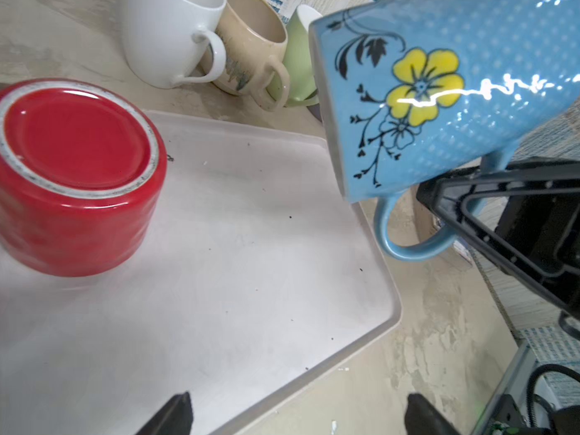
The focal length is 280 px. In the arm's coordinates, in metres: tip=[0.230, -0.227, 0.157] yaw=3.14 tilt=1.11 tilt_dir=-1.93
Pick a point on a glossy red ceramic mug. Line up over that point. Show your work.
Glossy red ceramic mug: at (70, 150)
Where the gripper would land: (187, 389)
Offset right in the image: about -0.094 m
Offset up in the image: about 0.088 m
Image right, in the arm's axes = (cos(yaw), sin(yaw)) = (cos(3.14), sin(3.14)) = (-1.000, 0.002)
Image up, in the arm's axes = (-sin(yaw), cos(yaw)) = (-0.002, -1.000)
Move = offset right * image right + offset up * image up = -0.094 * (-1.000, 0.002) + 0.088 * (-0.002, -1.000) = (0.094, -0.088) m
New position = tip + move = (0.230, -0.227) + (0.094, -0.088) = (0.324, -0.315) m
Length of the move = sqrt(0.094^2 + (-0.088)^2) = 0.129 m
Lined up before the move (within 0.02 m)? 0.129 >= 0.02, so no
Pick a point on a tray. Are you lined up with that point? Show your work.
Tray: at (252, 292)
Where the gripper would land: (187, 389)
Offset right in the image: about 0.042 m
Offset up in the image: about 0.071 m
Image right, in the arm's axes = (cos(yaw), sin(yaw)) = (cos(3.14), sin(3.14)) = (-1.000, 0.002)
Image up, in the arm's axes = (-sin(yaw), cos(yaw)) = (-0.002, -1.000)
Move = offset right * image right + offset up * image up = 0.042 * (-1.000, 0.002) + 0.071 * (-0.002, -1.000) = (-0.042, -0.071) m
New position = tip + move = (0.230, -0.227) + (-0.042, -0.071) = (0.188, -0.298) m
Length of the move = sqrt((-0.042)^2 + (-0.071)^2) = 0.082 m
Lined up (within 0.02 m)? 0.082 >= 0.02, so no
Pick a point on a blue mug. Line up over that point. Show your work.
Blue mug: at (443, 72)
Where the gripper would land: (187, 389)
Offset right in the image: about 0.022 m
Offset up in the image: about 0.097 m
Image right, in the arm's axes = (cos(yaw), sin(yaw)) = (cos(3.14), sin(3.14)) = (-1.000, 0.002)
Image up, in the arm's axes = (-sin(yaw), cos(yaw)) = (-0.002, -1.000)
Move = offset right * image right + offset up * image up = 0.022 * (-1.000, 0.002) + 0.097 * (-0.002, -1.000) = (-0.022, -0.097) m
New position = tip + move = (0.230, -0.227) + (-0.022, -0.097) = (0.208, -0.324) m
Length of the move = sqrt((-0.022)^2 + (-0.097)^2) = 0.099 m
Lined up before the move (within 0.02 m)? 0.099 >= 0.02, so no
